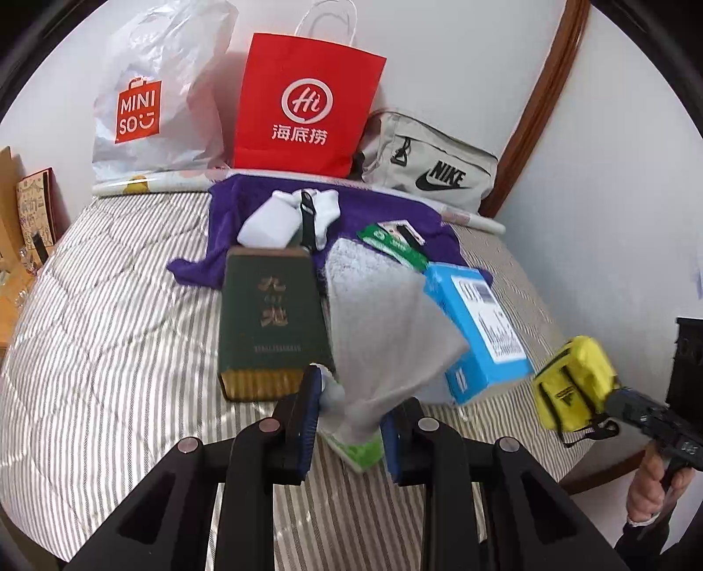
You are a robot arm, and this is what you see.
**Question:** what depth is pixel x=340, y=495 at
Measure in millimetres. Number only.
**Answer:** 172

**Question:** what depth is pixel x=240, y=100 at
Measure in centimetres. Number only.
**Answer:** 32.6

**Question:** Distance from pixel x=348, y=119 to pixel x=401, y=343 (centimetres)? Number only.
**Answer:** 46.6

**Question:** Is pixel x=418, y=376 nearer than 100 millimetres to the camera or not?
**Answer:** yes

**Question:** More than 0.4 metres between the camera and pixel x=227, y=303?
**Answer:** no

